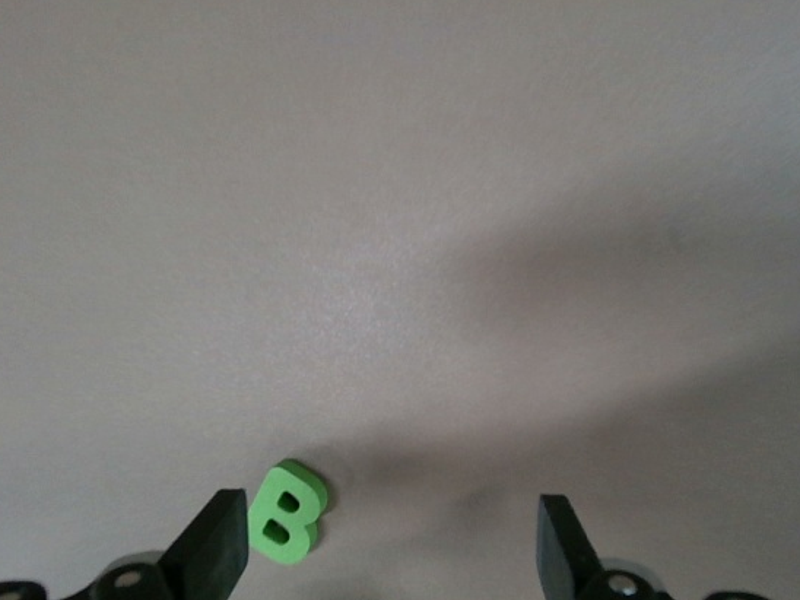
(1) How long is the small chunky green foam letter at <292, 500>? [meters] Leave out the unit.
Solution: 0.034
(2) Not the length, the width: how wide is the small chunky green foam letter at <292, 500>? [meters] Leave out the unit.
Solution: 0.024
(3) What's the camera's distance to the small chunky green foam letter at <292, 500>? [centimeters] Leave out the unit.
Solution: 20.0
